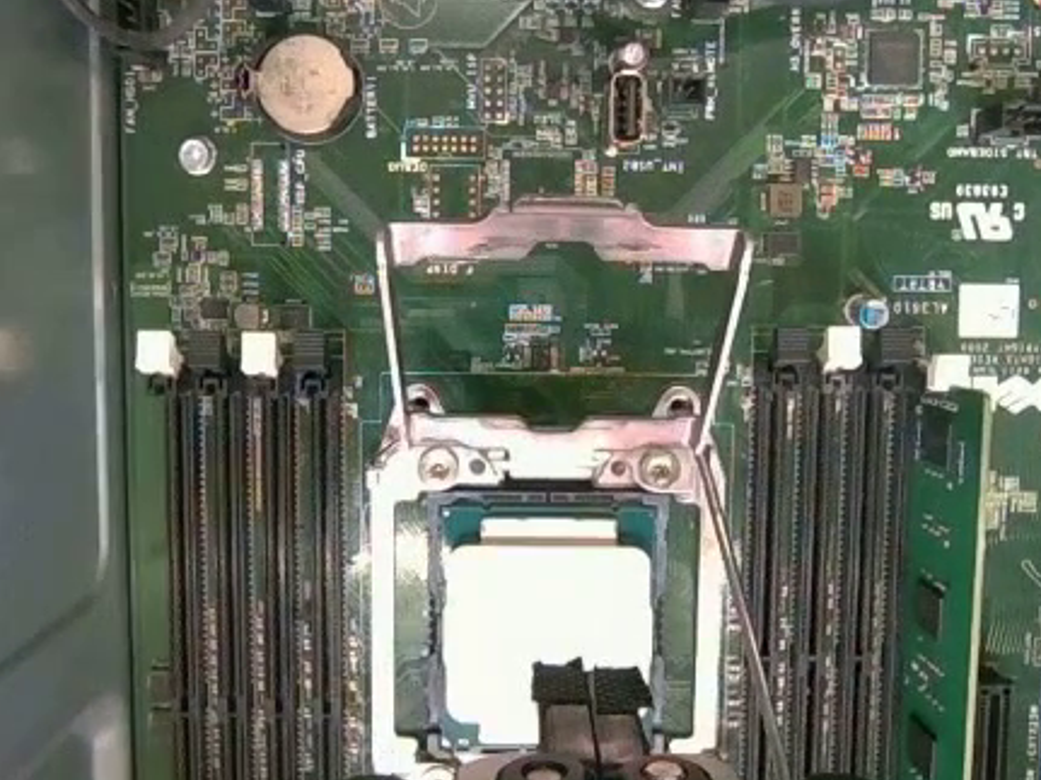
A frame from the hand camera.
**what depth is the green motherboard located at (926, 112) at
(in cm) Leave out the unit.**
20.3

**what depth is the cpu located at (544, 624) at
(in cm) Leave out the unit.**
20.0

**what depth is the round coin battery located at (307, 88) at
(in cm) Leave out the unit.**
19.5

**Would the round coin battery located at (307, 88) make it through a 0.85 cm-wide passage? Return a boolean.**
False

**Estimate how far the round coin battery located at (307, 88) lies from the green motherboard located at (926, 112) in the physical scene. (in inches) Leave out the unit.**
5.1

